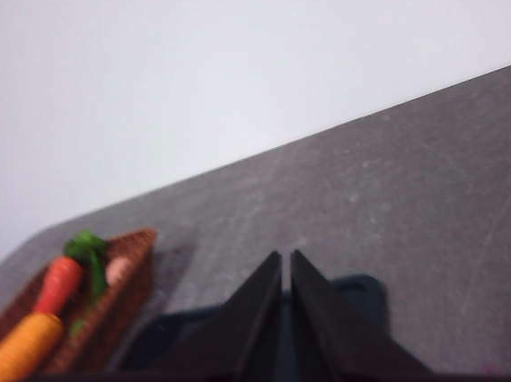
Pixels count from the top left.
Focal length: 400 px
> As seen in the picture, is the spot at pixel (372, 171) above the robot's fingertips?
Yes.
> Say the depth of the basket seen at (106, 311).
0.41 m.
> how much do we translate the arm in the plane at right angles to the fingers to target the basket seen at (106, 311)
Left 0.18 m, down 0.22 m.
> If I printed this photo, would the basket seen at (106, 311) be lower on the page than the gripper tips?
Yes.
